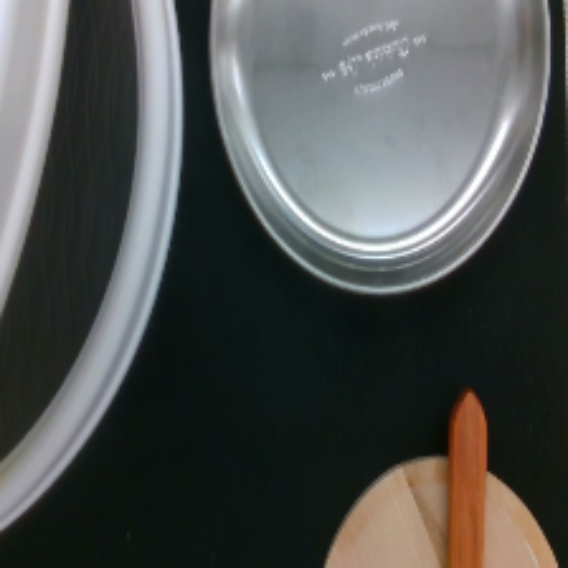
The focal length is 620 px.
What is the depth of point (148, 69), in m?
0.309
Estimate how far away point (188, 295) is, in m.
0.319
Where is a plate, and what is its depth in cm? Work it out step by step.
Position in the image: (381, 128)
Opposite edges: (226, 147), (533, 147)
Apparent size = 533 - 226 = 307 px
Physical size ≈ 15.6 cm
Distance from the camera = focal length × physical size / apparent size = 620 × 15.6 / 307 = 31.5 cm
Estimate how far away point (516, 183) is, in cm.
31.9
